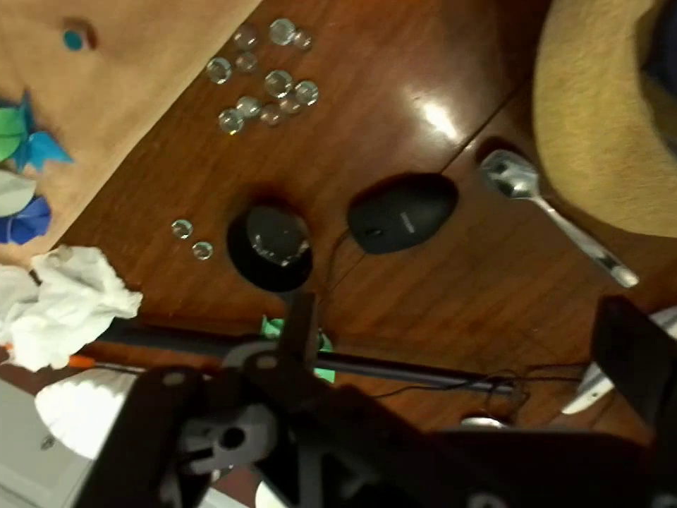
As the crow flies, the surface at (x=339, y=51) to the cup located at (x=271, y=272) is 0.22m.
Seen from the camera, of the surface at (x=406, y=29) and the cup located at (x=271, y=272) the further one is the cup located at (x=271, y=272).
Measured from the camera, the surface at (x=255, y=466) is 0.12m away.
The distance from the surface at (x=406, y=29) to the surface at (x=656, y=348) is 0.36m.
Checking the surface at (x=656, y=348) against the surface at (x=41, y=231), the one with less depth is the surface at (x=656, y=348).
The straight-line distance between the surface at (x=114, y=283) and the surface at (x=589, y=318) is 0.50m.
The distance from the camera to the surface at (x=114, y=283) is 0.55m.
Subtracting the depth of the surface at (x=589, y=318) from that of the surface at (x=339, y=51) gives -0.11m.
